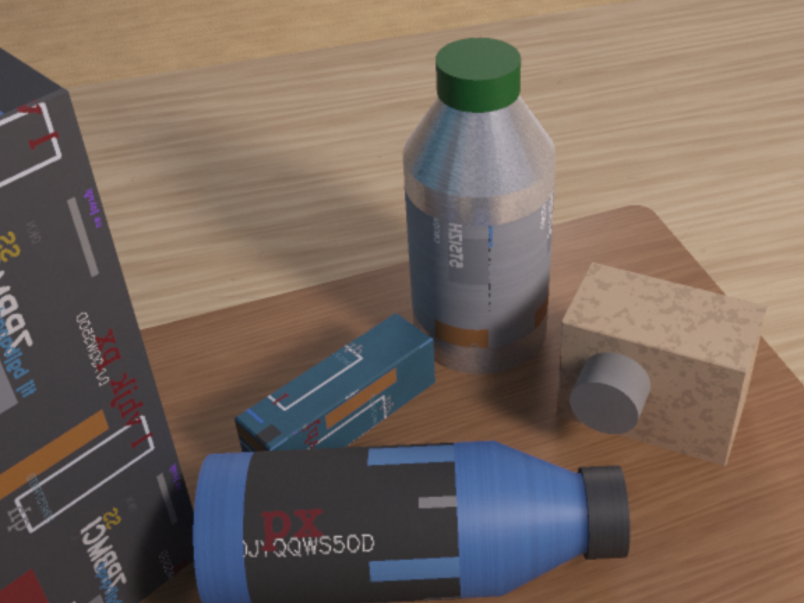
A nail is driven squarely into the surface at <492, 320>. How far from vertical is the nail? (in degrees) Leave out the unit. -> 90
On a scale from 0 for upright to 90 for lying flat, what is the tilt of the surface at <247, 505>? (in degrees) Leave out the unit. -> 70
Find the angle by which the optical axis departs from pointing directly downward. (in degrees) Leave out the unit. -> 48
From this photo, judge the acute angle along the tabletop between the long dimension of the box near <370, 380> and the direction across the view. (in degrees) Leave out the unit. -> 42
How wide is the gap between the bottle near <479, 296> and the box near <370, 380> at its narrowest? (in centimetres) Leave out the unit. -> 0.8
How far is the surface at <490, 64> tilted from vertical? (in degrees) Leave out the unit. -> 90
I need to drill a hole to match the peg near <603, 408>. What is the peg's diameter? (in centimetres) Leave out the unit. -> 2.6
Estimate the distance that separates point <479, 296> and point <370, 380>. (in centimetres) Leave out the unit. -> 5.2
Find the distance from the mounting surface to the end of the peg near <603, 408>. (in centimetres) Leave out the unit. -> 1.6
